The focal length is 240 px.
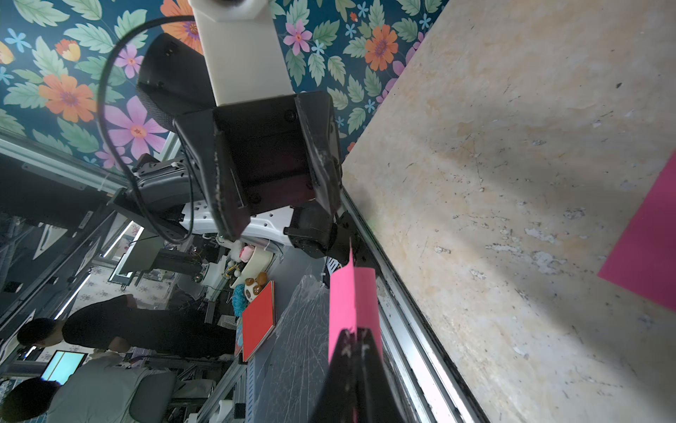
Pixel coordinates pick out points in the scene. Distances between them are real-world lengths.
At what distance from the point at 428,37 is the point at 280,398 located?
2.848 ft

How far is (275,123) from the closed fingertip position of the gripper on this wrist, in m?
0.119

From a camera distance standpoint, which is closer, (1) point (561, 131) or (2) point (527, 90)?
(1) point (561, 131)

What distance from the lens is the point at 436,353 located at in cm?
29.6

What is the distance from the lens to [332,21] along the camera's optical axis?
0.581m

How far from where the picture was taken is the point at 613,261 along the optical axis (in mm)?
210

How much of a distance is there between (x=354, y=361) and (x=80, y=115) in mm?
752

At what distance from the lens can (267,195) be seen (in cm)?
16.0

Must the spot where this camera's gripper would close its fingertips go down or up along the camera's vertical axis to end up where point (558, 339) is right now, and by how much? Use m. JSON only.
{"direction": "down", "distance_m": 0.064}

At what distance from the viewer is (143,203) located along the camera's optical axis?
35.1cm

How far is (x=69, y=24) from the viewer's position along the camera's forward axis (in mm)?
443

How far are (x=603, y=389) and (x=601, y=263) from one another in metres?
0.096

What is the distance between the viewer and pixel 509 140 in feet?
1.090

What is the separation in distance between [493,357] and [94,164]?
0.837m

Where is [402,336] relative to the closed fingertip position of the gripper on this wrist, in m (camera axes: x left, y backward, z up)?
(-0.077, -0.243, -0.123)

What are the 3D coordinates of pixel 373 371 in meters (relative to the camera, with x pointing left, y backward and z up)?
(-0.007, -0.066, -0.043)

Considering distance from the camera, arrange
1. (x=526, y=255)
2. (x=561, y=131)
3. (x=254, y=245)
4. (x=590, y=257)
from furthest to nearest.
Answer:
(x=254, y=245) → (x=561, y=131) → (x=526, y=255) → (x=590, y=257)

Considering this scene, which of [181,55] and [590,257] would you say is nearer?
[181,55]

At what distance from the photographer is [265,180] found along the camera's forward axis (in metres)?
0.158

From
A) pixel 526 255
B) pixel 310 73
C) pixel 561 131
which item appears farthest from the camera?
pixel 310 73

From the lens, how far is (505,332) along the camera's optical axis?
0.251 metres

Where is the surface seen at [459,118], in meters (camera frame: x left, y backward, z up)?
(-0.196, -0.420, 0.145)

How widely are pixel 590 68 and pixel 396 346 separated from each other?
16.26 inches

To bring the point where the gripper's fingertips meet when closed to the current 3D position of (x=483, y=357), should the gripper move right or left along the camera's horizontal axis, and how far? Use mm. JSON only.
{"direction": "right", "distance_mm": 145}

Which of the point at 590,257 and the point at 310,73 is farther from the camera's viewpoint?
the point at 310,73

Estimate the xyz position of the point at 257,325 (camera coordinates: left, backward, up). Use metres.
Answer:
(0.262, -0.678, -0.318)

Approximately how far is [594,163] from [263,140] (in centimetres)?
32.6
